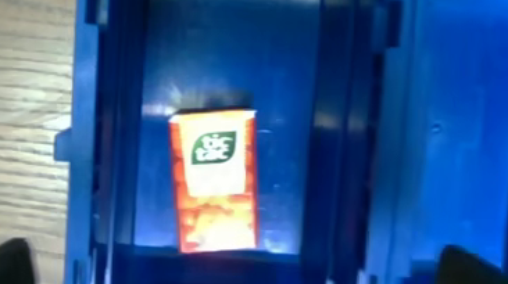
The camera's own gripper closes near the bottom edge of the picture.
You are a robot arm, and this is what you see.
what is distance of the orange box at <211, 133> to the camera
Use m. Return JSON. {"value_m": 0.192}
Is the orange box at <211, 133> to the gripper's left or to its right? Return JSON. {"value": "left"}
